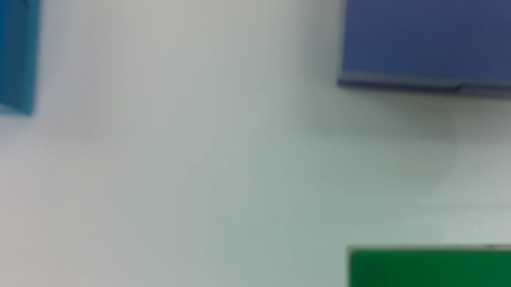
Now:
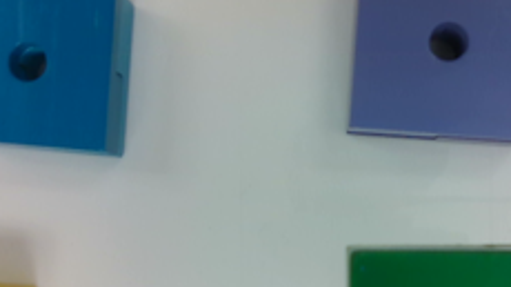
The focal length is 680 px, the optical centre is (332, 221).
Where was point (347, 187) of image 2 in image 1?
[338, 157]
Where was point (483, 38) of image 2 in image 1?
out of view
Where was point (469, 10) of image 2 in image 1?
out of view
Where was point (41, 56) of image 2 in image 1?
out of view
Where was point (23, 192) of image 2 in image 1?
out of view
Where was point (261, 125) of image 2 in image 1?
[221, 72]
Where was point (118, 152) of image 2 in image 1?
[24, 107]
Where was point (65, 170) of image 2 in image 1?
out of view
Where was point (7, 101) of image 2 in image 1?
out of view
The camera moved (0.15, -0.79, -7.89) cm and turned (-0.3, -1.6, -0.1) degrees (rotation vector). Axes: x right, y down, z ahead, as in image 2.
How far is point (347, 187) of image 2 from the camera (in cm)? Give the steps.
In image 1: (338, 157)
Lens distortion: small
Corrected for the turn = (338, 157) rotated by (0.3, 1.6, 0.1) degrees = (357, 153)
Disparity in y = 153 - 187 = -34 px
Pixels from centre = 153 - 221 = -68 px
Depth = (focal length * move down - pixels from centre * move ahead) / disparity = (680 * (-0.79) - (-68) * (-7.89)) / (-34) = (-537.2 - 536.52) / (-34) = -1073.72 / (-34) = 31.6 cm
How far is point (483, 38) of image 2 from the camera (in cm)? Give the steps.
In image 1: out of view, so can't triangulate
Depth ≈ 28.2 cm
